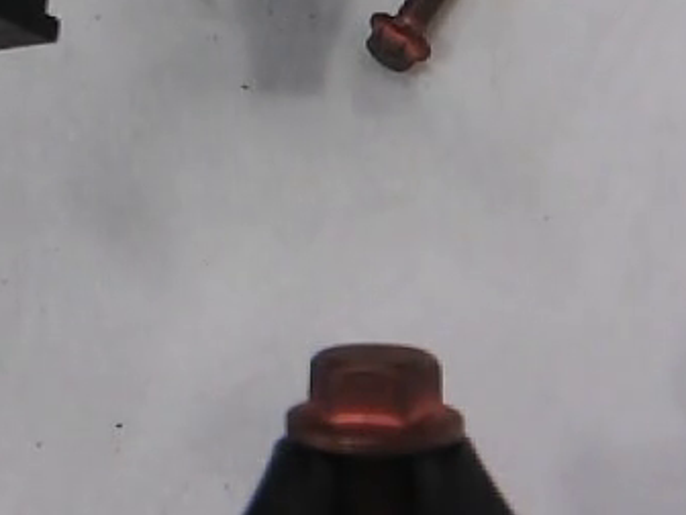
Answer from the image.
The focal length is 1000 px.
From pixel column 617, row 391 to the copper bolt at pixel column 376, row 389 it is 20.0 centimetres.
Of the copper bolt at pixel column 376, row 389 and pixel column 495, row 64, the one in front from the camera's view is the copper bolt at pixel column 376, row 389.
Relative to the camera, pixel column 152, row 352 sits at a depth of 30.1 centimetres.
